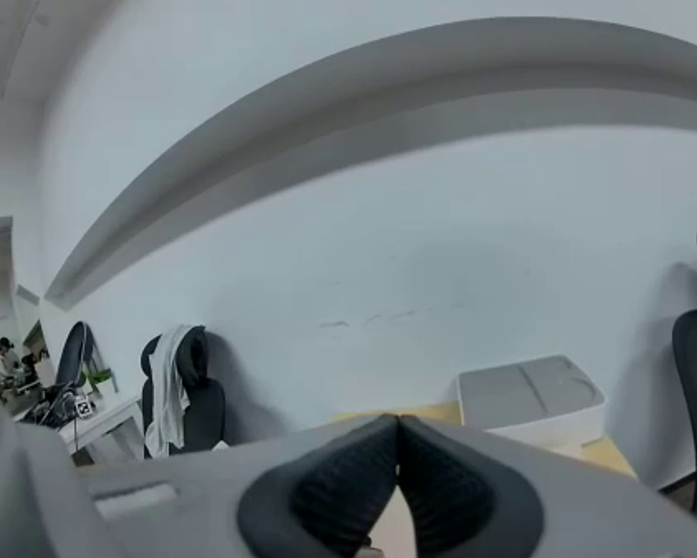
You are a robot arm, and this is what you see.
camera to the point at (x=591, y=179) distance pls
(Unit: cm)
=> about 36.4 centimeters
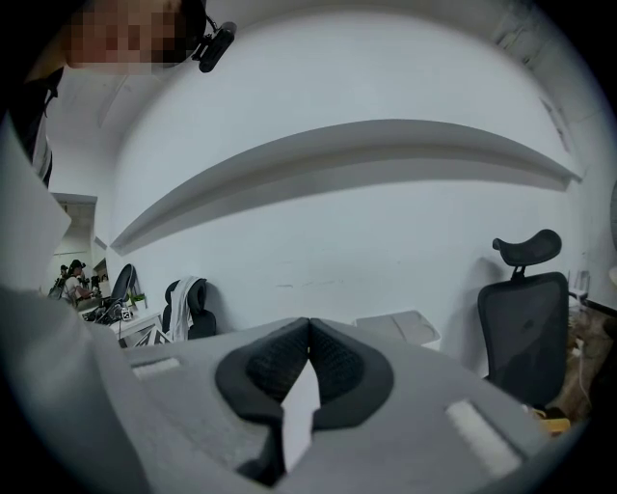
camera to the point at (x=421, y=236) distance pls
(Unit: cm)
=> about 47.8 centimeters
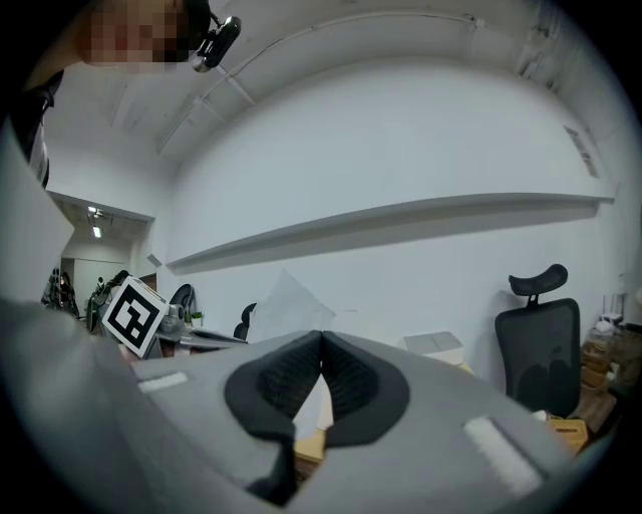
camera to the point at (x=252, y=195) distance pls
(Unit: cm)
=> about 95.6 centimeters
